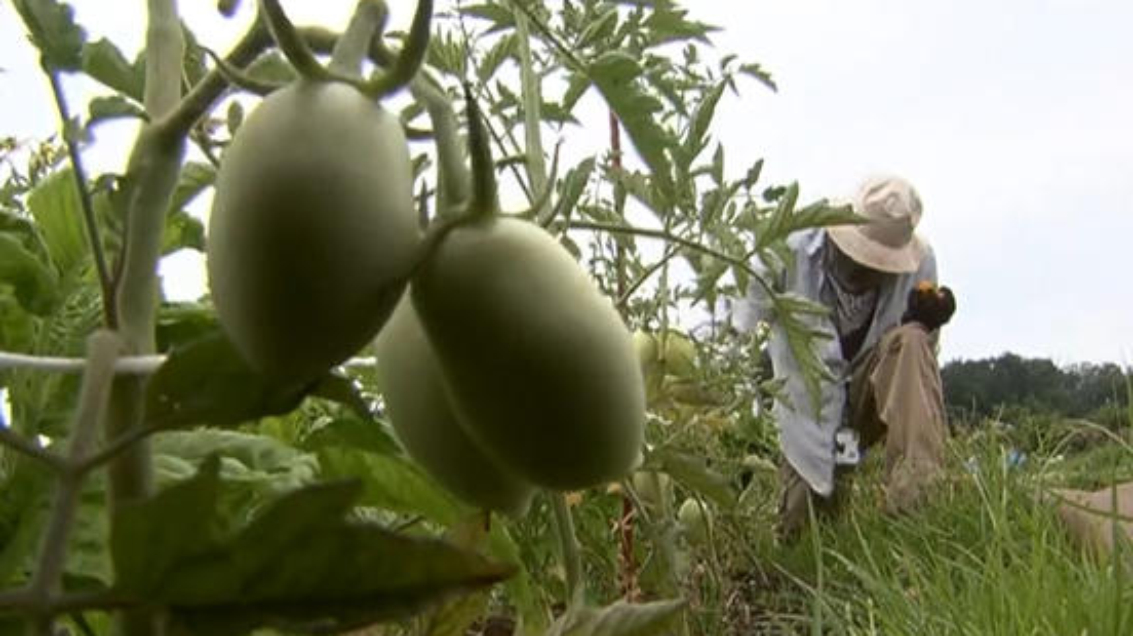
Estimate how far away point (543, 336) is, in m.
0.33
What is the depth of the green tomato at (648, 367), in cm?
91.9
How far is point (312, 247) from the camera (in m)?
0.30
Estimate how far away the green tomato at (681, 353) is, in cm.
110.6
